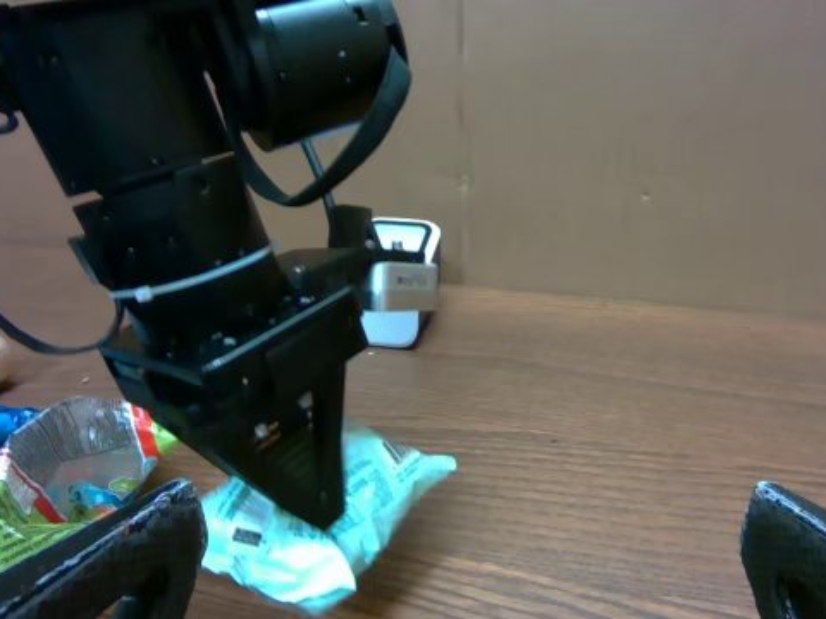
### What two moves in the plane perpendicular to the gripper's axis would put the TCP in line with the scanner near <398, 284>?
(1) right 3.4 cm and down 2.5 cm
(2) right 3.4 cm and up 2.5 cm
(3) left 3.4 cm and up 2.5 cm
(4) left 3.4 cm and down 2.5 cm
(4) left 3.4 cm and down 2.5 cm

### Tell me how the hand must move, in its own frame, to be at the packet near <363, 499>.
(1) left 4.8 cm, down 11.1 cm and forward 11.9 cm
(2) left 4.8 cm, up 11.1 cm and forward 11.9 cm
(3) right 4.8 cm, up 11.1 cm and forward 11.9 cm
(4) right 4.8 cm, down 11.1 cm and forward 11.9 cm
(1) left 4.8 cm, down 11.1 cm and forward 11.9 cm

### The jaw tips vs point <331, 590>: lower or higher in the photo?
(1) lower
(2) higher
(2) higher

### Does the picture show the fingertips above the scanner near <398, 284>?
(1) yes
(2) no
(2) no

